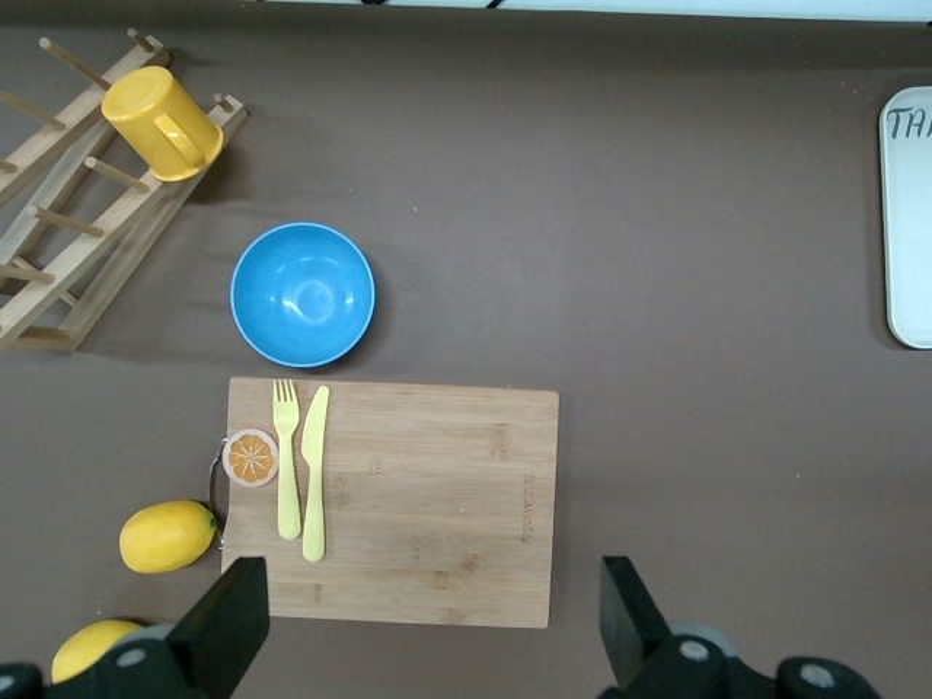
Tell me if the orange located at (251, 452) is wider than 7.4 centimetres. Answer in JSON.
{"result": false}
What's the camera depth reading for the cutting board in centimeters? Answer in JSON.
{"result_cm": 56}
